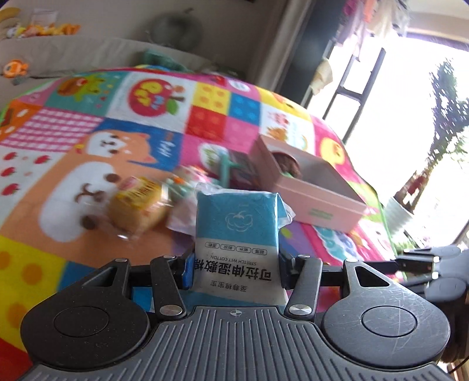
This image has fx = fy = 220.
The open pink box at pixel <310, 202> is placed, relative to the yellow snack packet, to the right in this shot.
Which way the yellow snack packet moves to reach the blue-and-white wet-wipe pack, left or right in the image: right.
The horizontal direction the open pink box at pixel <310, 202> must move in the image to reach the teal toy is left.
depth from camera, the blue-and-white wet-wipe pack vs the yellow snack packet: closer
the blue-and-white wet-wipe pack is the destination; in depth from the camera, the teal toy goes closer
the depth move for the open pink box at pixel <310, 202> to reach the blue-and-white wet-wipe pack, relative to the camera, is closer
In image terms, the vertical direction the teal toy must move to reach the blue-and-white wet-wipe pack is down.
